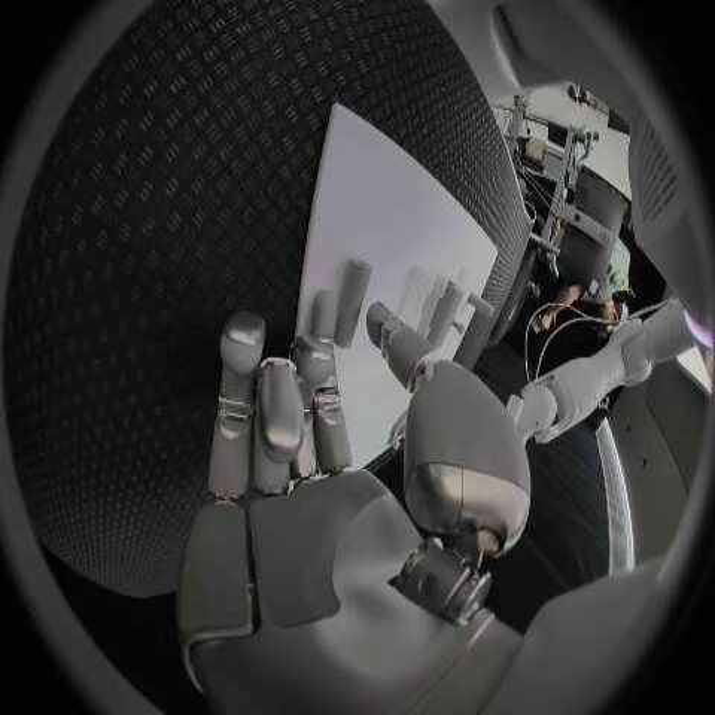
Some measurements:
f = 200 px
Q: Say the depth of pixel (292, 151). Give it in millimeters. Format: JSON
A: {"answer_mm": 77}
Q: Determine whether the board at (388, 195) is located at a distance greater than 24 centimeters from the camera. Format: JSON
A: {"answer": false}
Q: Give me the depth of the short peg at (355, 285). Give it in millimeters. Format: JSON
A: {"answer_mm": 123}
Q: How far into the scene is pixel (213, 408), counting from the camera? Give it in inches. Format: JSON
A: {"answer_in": 4.7}
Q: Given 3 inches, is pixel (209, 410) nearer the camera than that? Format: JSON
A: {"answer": false}
